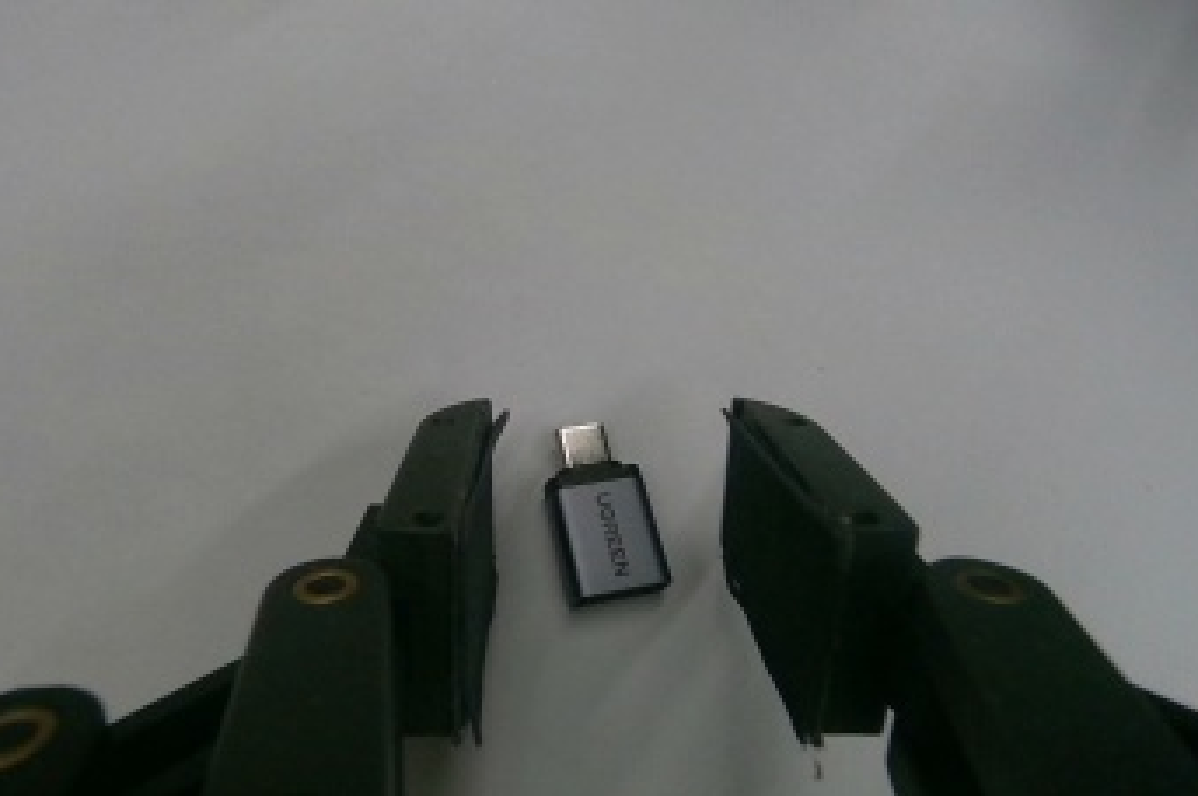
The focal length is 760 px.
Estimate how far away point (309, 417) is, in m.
0.116
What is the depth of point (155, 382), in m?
0.115
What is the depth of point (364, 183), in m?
0.137
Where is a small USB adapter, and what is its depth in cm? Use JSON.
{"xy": [612, 563], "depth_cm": 10.7}
